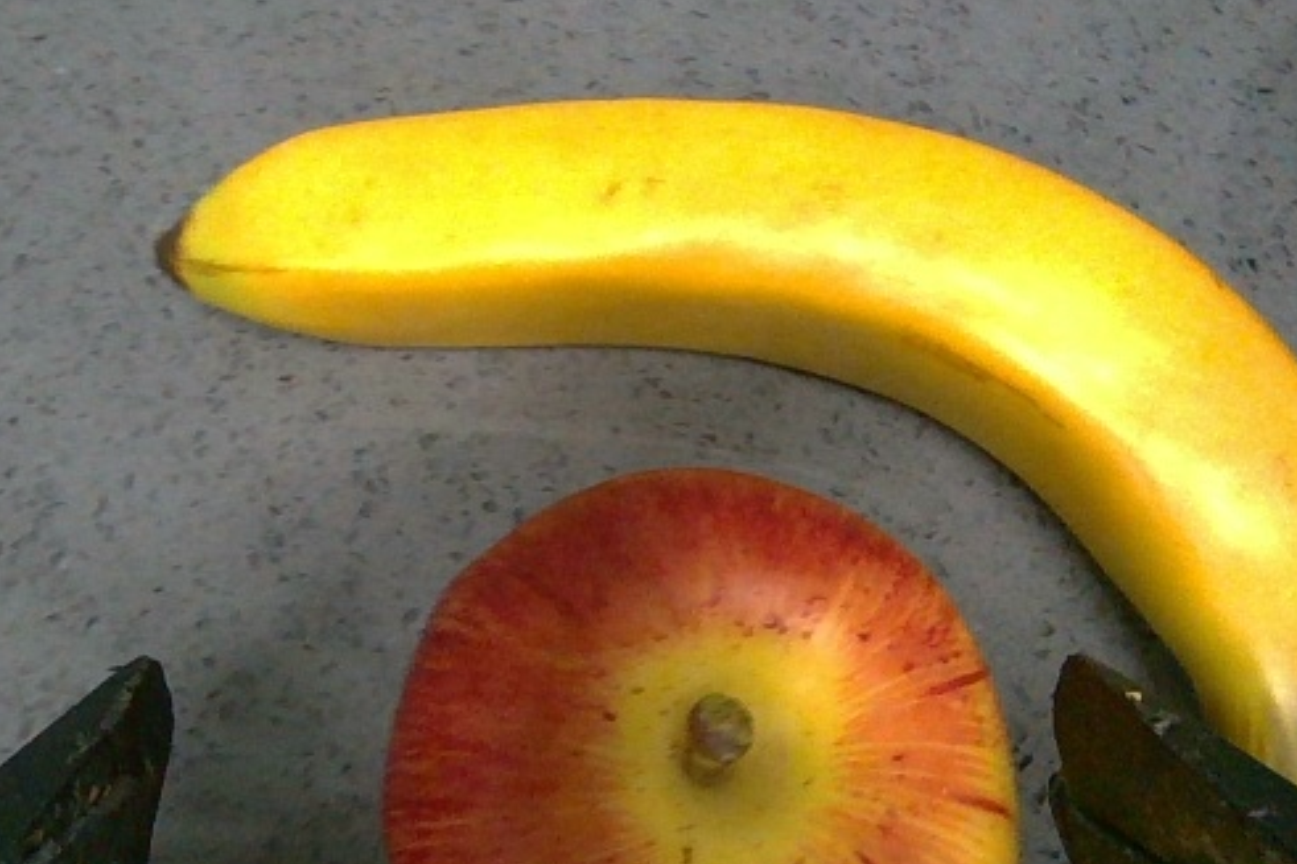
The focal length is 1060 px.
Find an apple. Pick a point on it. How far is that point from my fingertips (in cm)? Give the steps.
Where the fingertips would meet: pixel (590, 676), depth ≈ 10.2 cm
Apple: pixel (701, 788), depth ≈ 9.8 cm
Ahead = object depth - fingertip depth = 9.8 - 10.2 = -0.4 cm
Right of the fingertips ≈ 1.0 cm
Down from the fingertips ≈ 1.0 cm
Distance = √(ahead² + right² + down²) = √((-0.4)² + 1.0² + 1.0²) = 1.5 cm
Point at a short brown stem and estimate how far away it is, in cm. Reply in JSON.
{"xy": [719, 722], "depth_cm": 9.9}
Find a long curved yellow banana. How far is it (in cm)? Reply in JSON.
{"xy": [925, 268], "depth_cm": 14.9}
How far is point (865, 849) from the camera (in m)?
0.094
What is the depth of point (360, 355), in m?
0.186
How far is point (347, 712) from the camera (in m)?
0.161
